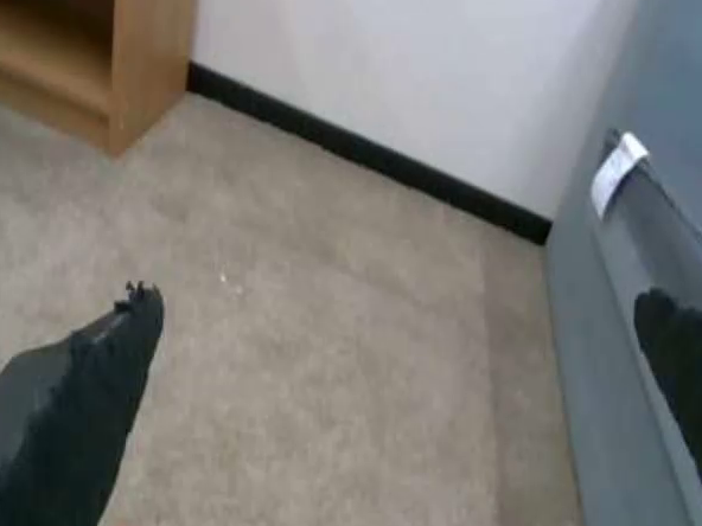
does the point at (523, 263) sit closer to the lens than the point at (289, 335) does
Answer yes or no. no
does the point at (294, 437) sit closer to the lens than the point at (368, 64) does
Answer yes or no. yes
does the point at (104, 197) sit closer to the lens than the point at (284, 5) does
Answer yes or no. yes
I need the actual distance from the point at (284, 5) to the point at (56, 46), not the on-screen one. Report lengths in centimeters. 43.5 centimetres
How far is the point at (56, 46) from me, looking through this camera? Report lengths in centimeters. 107.3 centimetres
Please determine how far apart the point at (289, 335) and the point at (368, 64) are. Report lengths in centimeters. 57.1 centimetres
